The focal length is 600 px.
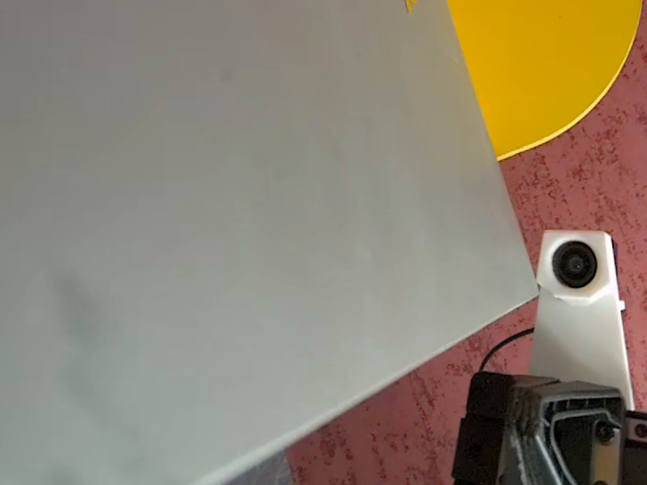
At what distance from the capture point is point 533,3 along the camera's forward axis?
37.9 cm

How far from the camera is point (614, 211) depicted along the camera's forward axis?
29.12 inches

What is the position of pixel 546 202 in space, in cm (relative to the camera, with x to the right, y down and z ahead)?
(30.1, -5.2, 77.4)

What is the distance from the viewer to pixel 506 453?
217 mm

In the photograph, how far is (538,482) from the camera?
0.708 ft

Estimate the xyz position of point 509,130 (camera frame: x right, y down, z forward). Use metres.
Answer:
(0.127, -0.072, 0.389)

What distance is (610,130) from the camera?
740 millimetres

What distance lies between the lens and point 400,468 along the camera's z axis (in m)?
0.857

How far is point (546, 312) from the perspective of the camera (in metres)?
0.301

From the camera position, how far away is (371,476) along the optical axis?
87.3cm

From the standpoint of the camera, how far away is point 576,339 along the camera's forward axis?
0.292m
